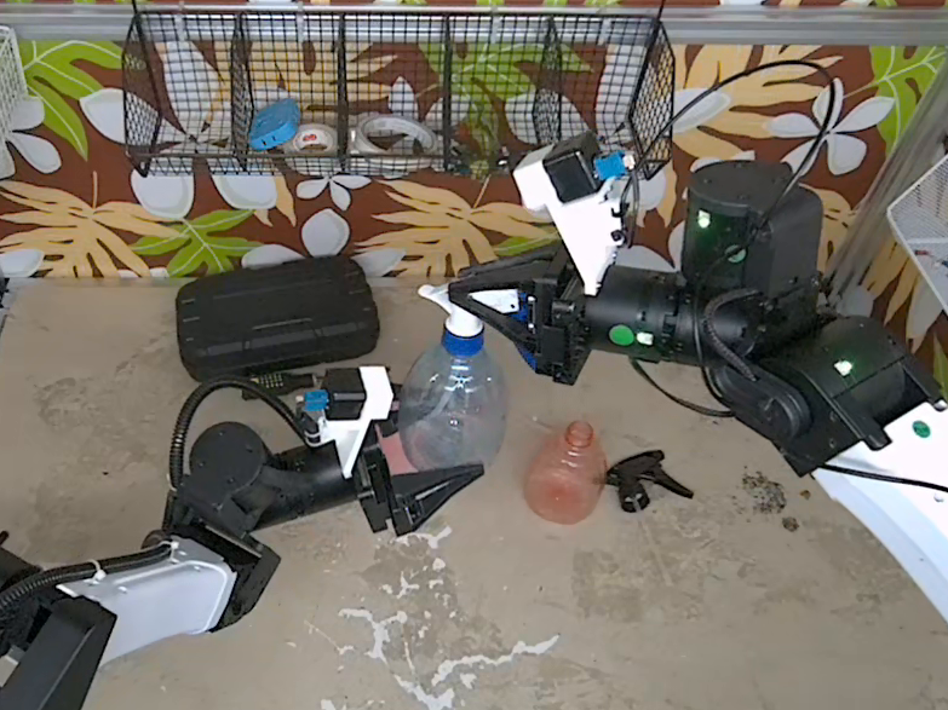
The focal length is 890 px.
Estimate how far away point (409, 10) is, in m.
0.933
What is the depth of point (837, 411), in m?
0.459
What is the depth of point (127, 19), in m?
0.925
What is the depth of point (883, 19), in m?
0.965
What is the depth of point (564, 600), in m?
0.942
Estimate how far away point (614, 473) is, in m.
1.028
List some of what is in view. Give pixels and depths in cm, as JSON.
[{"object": "black spray nozzle", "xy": [635, 474], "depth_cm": 102.8}, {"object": "orange translucent spray bottle", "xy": [564, 475], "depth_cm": 102.1}, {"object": "black plastic case", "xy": [283, 319], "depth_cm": 110.7}, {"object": "blue round item in basket", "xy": [274, 125], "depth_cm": 95.9}, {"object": "white tape roll in basket", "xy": [381, 133], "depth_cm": 99.6}]
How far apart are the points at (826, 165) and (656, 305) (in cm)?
74.0
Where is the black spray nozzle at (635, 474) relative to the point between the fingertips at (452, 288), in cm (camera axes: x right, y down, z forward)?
24.9, 17.8, 40.1
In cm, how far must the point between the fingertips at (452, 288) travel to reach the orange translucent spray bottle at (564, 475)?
46.3
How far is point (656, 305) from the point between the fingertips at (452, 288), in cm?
14.5
